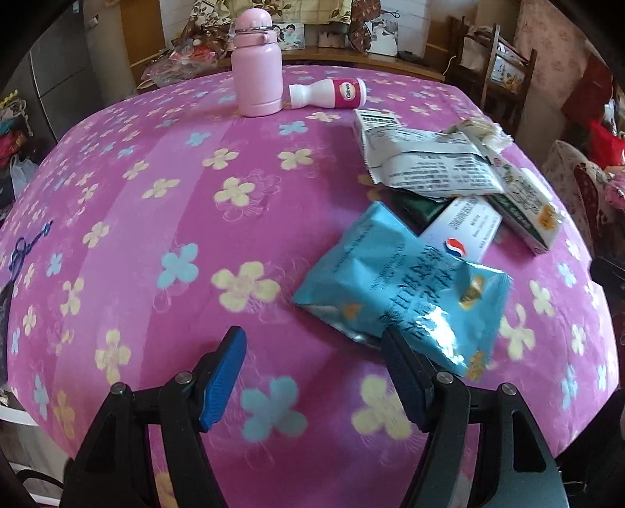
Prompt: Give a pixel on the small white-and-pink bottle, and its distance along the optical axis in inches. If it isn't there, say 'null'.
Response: column 332, row 94, 11 inches

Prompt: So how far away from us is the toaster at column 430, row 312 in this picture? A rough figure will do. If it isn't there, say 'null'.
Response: null

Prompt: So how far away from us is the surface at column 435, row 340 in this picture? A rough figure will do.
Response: 4 inches.

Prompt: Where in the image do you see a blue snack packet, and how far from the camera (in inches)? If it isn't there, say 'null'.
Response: column 399, row 281, 5 inches

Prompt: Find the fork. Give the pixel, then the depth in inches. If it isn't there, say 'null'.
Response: null

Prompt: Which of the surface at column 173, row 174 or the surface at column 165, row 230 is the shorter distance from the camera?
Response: The surface at column 165, row 230.

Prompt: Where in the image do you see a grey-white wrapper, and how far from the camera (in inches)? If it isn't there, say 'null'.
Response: column 426, row 164, 6 inches

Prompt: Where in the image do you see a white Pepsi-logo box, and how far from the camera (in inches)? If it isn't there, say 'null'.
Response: column 461, row 231, 6 inches

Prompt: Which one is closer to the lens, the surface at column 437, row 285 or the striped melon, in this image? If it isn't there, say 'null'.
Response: null

